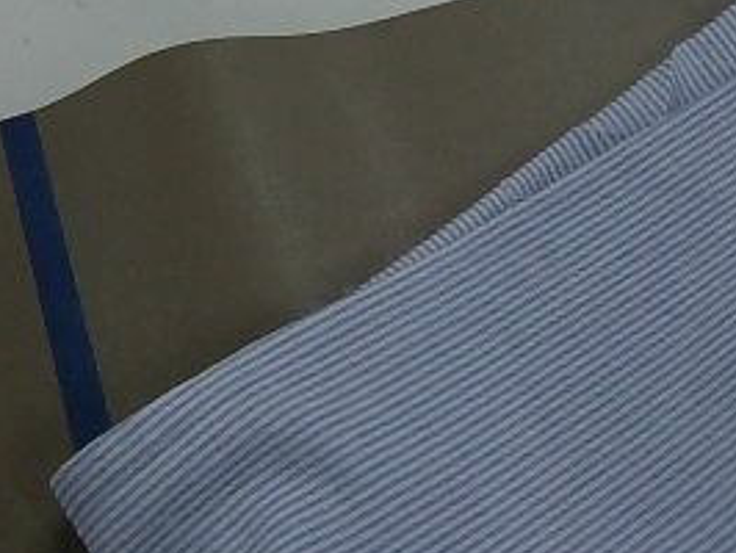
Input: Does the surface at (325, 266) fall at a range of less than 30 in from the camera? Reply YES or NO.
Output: YES
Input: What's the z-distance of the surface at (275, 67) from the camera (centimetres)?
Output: around 37.2 cm
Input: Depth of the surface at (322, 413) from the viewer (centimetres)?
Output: around 29.9 cm
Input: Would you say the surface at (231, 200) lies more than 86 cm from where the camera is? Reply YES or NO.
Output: NO
